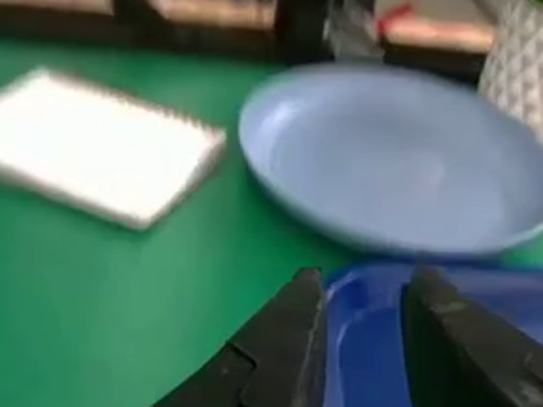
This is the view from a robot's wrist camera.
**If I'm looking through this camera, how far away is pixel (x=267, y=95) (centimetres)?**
49.9 cm.

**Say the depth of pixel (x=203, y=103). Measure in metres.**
0.537 m.

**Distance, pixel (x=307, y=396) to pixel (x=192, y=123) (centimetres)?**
43.8 cm.

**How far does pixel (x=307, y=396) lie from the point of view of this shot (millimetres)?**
67 mm.

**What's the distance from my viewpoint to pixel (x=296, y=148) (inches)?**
19.0 in.

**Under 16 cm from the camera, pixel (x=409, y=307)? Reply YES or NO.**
YES.

